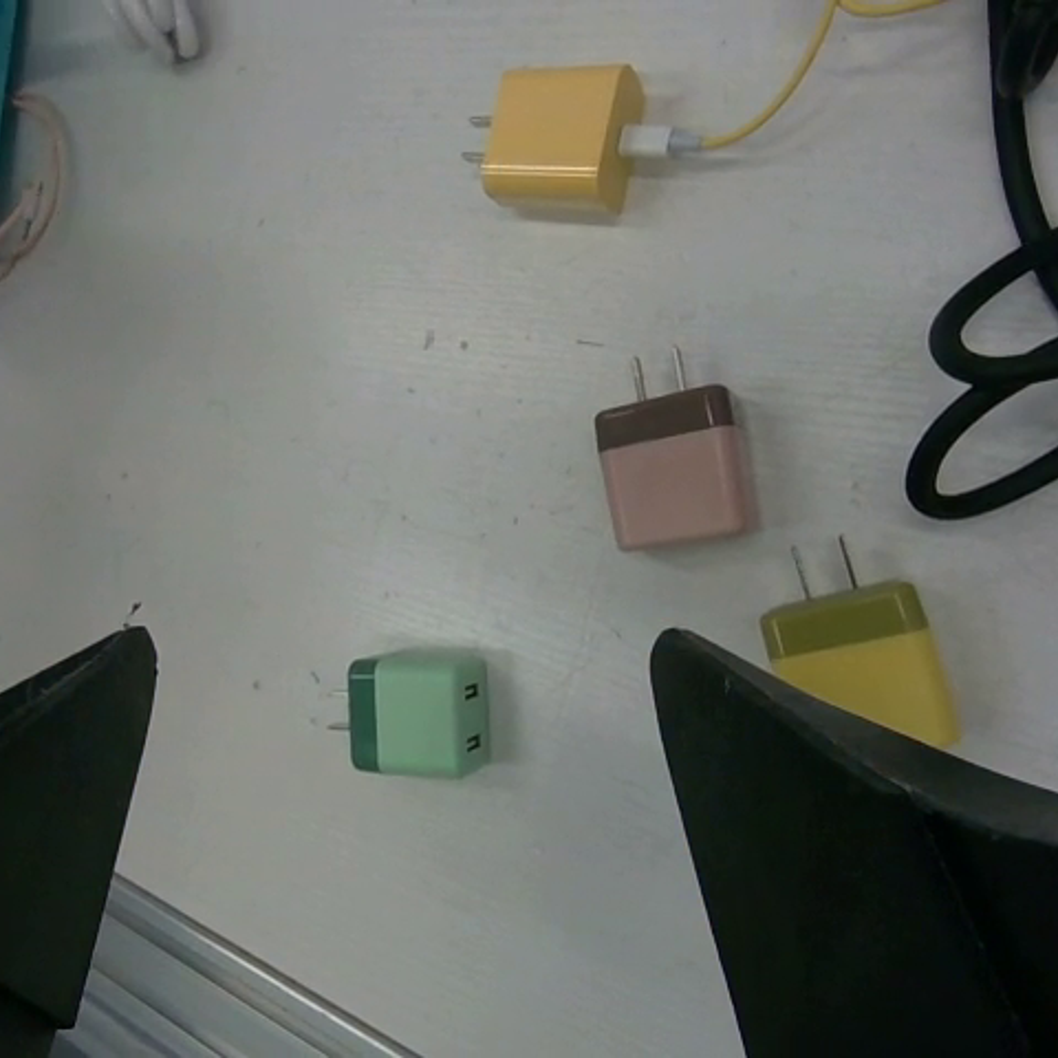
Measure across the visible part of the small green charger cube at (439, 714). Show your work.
Real size: about 5.1 cm
Edge pixels: (347, 714), (490, 714)
Size in pixels = 490 - 347 = 143 px
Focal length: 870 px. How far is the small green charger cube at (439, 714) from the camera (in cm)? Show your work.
Distance = focal length * real size / size in pixels = 870 * 5.1 / 143 = 31.0 cm
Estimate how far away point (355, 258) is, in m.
0.343
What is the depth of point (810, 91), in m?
0.260
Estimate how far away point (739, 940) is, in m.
0.110
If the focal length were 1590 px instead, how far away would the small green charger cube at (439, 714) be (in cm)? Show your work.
Distance = focal length * real size / size in pixels = 1590 * 5.1 / 143 = 56.7 cm
